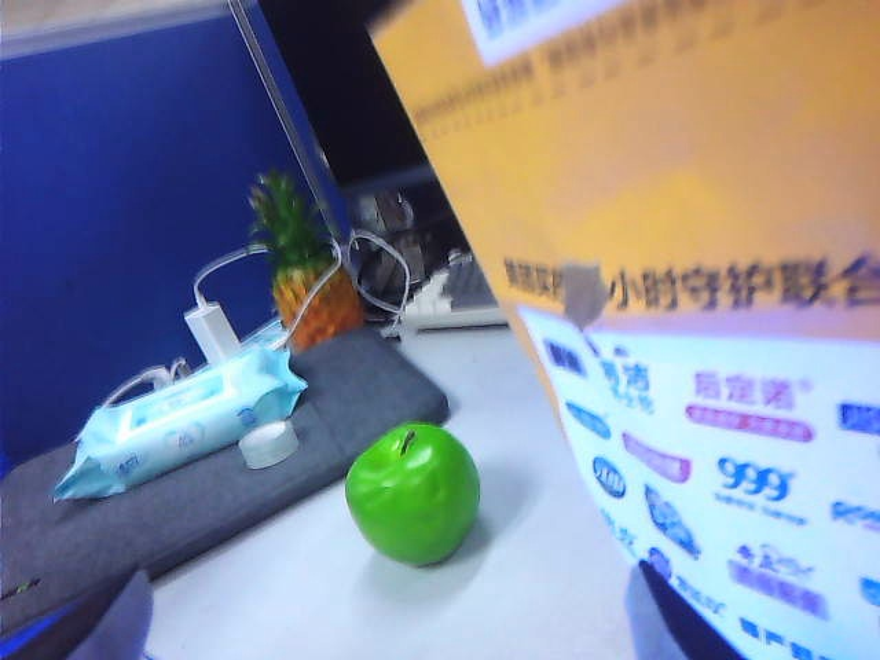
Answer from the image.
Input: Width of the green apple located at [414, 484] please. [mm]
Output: 79
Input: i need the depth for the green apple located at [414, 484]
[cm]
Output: 35.6
